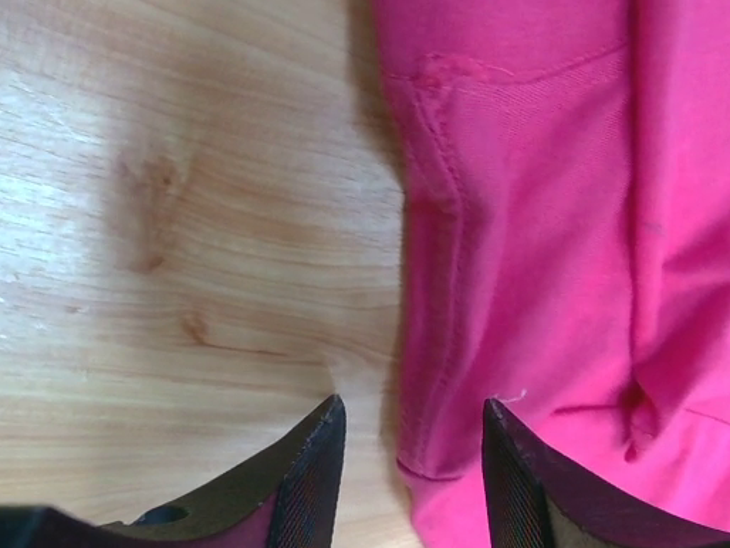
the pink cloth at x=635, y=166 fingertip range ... 0.092 m
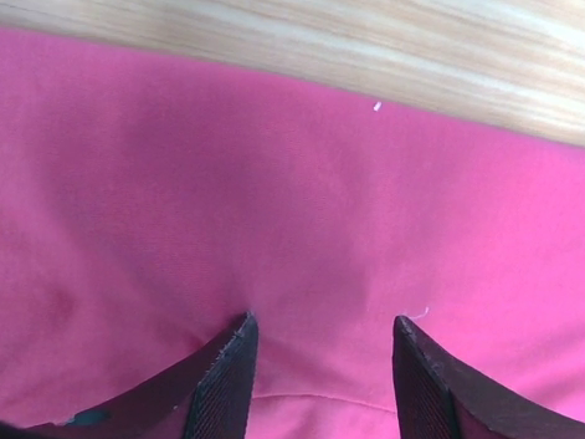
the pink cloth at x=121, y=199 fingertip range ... 0.069 m
